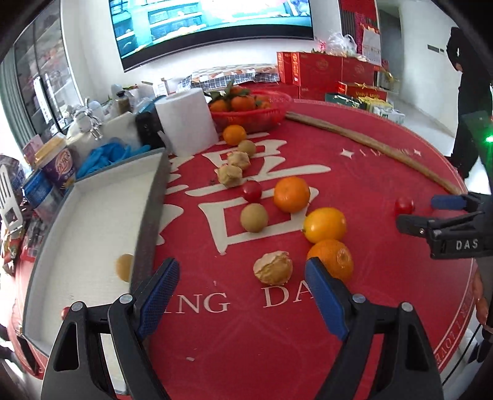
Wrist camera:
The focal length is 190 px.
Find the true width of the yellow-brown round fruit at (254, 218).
Somewhere near 0.024 metres.
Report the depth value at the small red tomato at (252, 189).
Roughly 0.192 metres from the viewpoint.
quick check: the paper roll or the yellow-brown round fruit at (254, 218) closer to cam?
the yellow-brown round fruit
